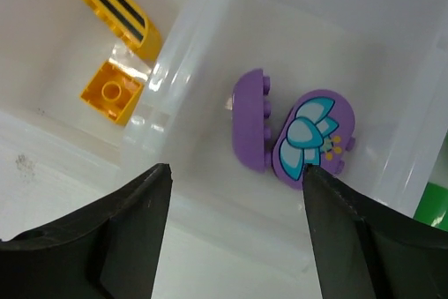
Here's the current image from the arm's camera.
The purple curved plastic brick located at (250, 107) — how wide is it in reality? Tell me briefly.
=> Roughly 0.018 meters.
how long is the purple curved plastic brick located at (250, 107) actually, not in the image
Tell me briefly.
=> close to 0.059 meters
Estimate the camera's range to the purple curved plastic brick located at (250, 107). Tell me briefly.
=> Maybe 0.208 meters.
